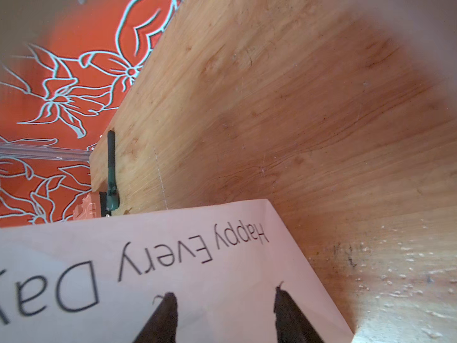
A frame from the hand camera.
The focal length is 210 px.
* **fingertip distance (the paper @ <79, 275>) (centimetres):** 7.3
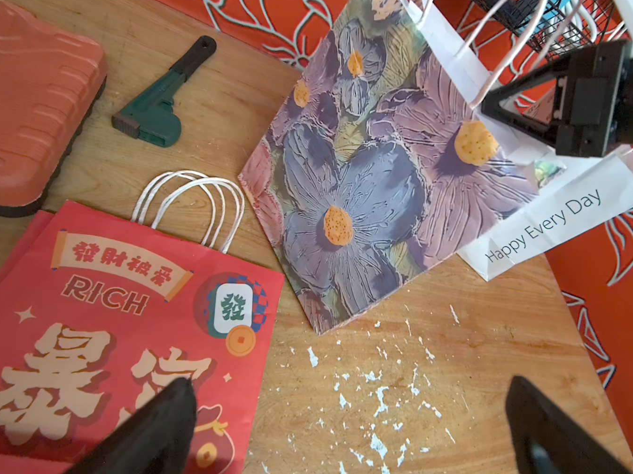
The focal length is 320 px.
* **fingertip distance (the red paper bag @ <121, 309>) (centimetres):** 26.1
